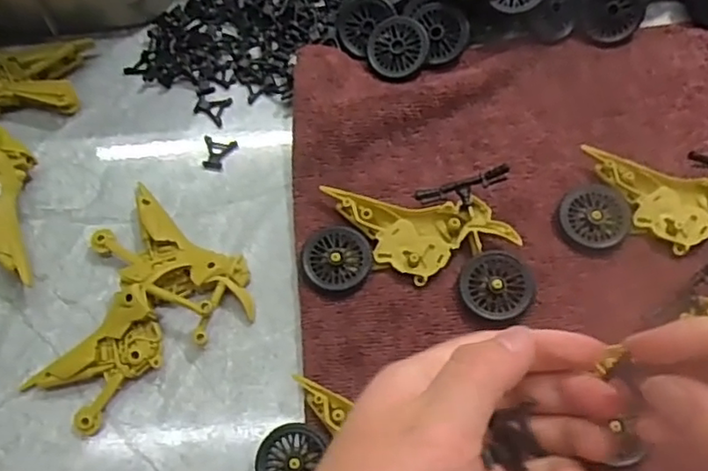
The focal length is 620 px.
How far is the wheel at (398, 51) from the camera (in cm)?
38.1
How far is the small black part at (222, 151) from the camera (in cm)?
37.4
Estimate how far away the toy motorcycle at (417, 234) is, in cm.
33.1
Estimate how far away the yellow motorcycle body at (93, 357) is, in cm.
32.3
